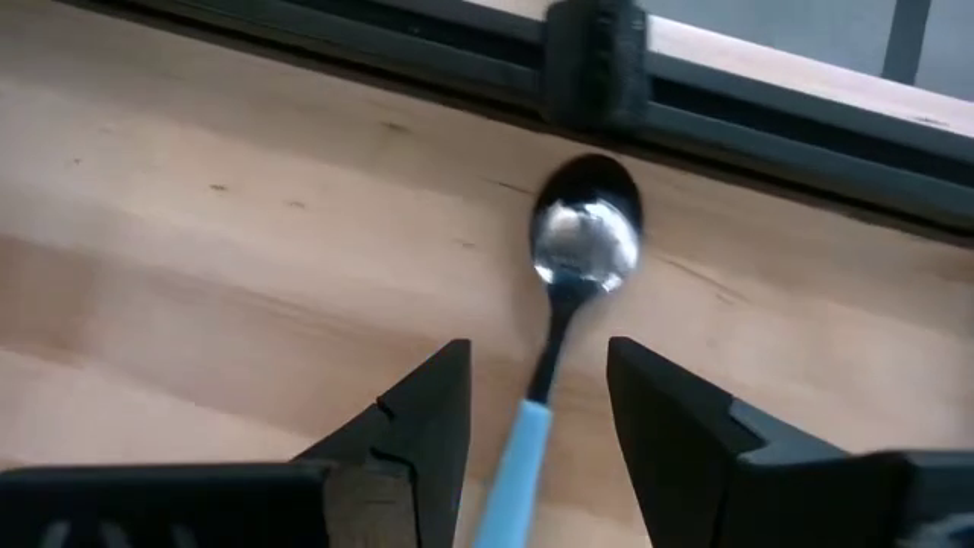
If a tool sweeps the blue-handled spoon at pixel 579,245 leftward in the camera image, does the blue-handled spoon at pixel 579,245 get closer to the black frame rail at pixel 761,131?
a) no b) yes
a) no
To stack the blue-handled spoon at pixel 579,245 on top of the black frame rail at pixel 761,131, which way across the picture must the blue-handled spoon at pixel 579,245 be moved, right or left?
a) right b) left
a) right
